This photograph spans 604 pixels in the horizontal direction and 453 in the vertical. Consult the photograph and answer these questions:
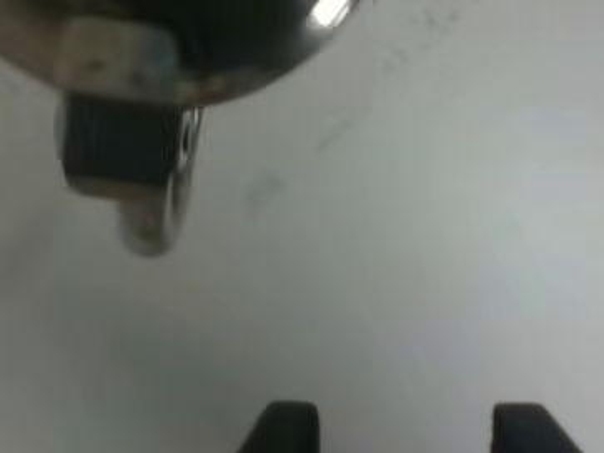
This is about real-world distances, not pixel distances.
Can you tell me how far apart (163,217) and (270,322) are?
0.039 meters

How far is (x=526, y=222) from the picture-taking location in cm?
25.5

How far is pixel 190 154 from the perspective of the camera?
25.0cm

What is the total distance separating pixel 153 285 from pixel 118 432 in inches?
1.71

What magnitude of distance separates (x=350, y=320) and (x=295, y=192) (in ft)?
0.125

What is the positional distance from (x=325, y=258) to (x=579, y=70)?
7.9 centimetres

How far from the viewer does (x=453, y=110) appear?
24.5cm

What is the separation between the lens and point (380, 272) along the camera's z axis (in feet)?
0.855

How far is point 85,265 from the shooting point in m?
0.259

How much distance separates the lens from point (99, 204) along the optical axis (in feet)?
0.833

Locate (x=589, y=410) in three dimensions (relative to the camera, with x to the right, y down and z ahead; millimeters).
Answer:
(78, 50, 274)

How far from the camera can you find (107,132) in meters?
0.167

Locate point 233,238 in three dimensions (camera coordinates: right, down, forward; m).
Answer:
(-0.017, 0.003, 0.257)

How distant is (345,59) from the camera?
0.792ft
